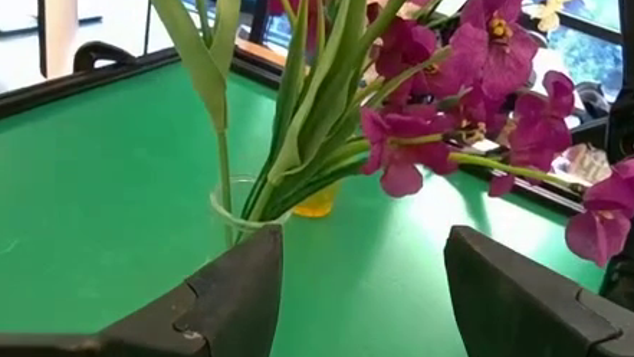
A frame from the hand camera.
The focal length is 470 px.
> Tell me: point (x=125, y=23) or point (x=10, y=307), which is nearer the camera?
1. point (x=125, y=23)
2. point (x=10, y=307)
2. point (x=10, y=307)
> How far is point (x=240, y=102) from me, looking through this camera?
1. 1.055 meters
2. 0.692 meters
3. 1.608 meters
2. 0.692 meters
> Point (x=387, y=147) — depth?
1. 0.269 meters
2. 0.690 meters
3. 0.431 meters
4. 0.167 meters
4. 0.167 meters
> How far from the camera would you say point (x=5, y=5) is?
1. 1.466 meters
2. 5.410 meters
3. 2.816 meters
3. 2.816 meters
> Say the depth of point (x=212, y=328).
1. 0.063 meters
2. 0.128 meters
1. 0.063 meters
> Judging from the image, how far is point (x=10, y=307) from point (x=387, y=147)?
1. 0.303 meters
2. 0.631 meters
1. 0.303 meters
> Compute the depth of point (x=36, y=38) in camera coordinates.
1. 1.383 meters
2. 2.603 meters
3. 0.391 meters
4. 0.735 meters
2. 2.603 meters
